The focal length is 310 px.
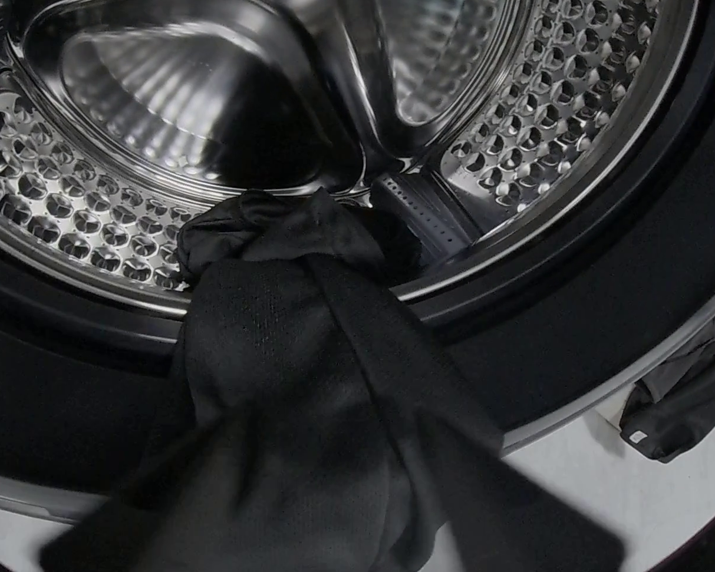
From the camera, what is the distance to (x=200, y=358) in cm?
9.9

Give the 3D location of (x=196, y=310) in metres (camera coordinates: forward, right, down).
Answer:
(0.111, -0.063, 0.011)

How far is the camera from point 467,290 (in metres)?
0.150

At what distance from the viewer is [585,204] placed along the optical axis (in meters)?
0.130

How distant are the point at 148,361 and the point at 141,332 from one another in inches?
0.46

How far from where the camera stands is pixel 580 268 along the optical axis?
0.131 metres

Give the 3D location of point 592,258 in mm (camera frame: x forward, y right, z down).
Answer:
(127, 113, -11)

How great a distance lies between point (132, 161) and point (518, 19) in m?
0.448

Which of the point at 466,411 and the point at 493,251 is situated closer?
the point at 466,411

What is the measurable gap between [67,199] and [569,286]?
0.351 m

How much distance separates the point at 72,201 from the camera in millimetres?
185

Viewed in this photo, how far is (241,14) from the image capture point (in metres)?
0.175

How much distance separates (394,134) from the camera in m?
0.315

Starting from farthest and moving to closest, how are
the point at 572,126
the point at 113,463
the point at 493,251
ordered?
the point at 572,126 → the point at 493,251 → the point at 113,463

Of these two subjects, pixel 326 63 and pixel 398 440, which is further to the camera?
pixel 326 63

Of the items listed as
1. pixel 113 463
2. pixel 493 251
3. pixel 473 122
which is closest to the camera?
pixel 113 463

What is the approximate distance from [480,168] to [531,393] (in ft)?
0.826

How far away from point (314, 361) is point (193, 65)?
0.270 metres

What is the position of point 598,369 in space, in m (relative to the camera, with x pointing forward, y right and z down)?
(0.107, 0.099, 0.036)

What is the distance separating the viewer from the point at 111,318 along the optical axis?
0.311ft

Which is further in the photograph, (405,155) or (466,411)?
(405,155)

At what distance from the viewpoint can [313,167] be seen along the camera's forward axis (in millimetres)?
325

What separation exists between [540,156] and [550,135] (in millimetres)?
23
